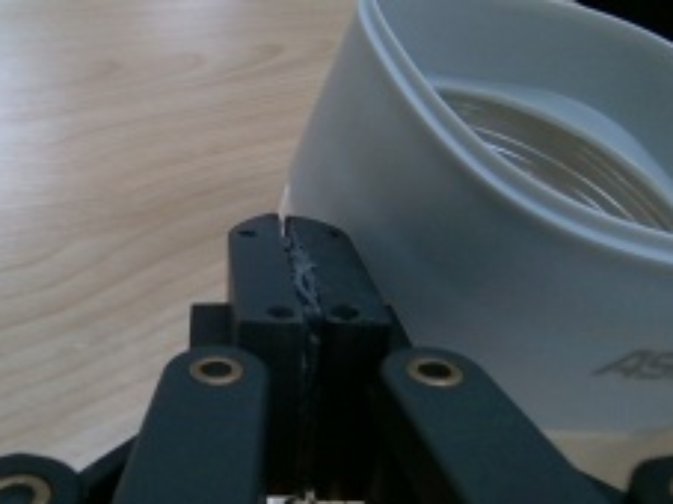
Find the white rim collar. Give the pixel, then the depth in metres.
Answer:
[544, 262], 0.093 metres

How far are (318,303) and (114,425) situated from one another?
0.084m

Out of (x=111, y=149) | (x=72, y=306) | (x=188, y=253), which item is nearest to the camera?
(x=72, y=306)

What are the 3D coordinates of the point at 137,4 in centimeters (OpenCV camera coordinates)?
(-9.8, -12.3, 30.7)

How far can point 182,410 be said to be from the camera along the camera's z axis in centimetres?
6.6

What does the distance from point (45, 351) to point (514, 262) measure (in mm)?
116

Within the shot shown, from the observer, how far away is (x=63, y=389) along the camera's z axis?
0.486ft

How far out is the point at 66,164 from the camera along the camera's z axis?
0.206 metres

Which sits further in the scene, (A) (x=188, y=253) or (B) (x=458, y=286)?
(A) (x=188, y=253)

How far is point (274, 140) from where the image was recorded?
261 mm

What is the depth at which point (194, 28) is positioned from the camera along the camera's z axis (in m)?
0.308

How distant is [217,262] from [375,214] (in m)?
0.101

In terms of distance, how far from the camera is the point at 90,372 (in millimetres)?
154

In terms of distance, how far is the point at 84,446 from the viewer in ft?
0.460

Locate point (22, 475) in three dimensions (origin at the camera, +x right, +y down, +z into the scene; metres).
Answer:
(-0.030, 0.022, 0.058)

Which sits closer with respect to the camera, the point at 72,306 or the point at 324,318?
the point at 324,318

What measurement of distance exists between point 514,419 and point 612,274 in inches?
1.26

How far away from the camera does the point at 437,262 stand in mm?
101
